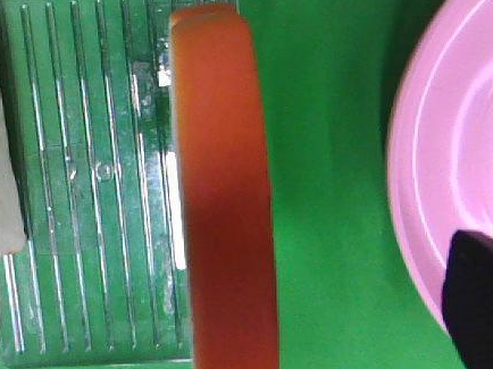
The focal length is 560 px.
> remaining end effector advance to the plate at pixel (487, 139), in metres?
0.106 m
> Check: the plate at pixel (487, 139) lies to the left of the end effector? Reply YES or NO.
NO
